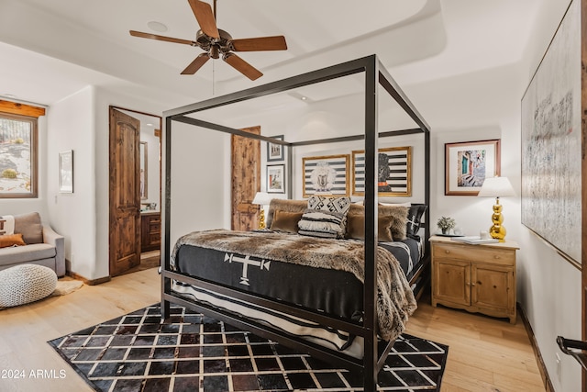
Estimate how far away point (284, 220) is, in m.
3.590
